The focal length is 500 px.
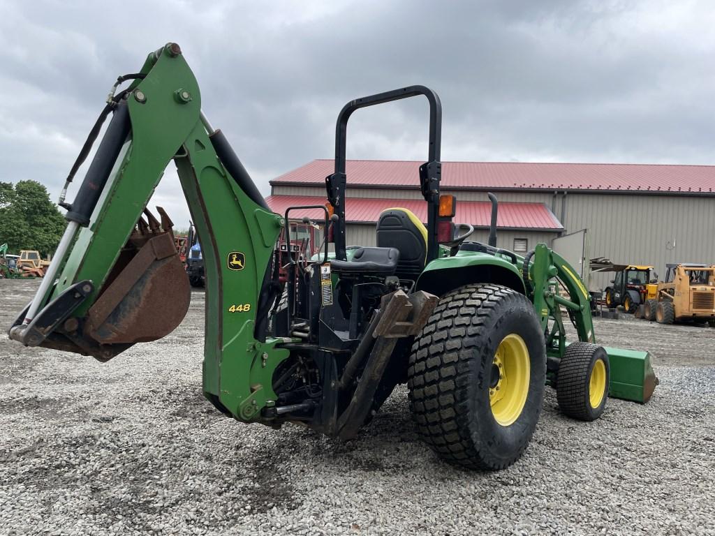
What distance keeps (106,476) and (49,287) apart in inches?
49.4

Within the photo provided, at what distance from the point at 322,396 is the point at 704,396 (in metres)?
4.30

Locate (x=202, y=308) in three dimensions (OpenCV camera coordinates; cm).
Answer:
(-410, 106, 1338)

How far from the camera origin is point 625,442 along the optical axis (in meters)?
3.59

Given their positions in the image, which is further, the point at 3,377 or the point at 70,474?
the point at 3,377

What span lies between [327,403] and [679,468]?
2.23m

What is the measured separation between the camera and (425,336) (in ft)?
9.20

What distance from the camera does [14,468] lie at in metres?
2.87

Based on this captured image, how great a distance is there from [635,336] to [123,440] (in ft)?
35.0

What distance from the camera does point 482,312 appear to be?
2812mm

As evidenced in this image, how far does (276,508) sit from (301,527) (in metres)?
0.22

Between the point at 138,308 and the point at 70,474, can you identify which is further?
the point at 70,474

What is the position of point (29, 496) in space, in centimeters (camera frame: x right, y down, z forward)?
(-165, 115, 254)

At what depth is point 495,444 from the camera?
2.79m

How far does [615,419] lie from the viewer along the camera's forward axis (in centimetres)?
416

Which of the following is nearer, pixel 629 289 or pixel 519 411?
pixel 519 411

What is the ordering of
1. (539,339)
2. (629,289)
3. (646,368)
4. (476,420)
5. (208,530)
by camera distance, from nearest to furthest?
1. (208,530)
2. (476,420)
3. (539,339)
4. (646,368)
5. (629,289)

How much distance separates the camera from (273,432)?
3484 mm

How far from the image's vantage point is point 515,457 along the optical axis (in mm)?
2947

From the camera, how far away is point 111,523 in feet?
7.54

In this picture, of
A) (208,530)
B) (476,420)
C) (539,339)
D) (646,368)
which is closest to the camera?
(208,530)

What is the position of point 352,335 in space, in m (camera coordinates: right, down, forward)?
(-0.03, 0.40, 2.98)

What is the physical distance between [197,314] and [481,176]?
17.7 m
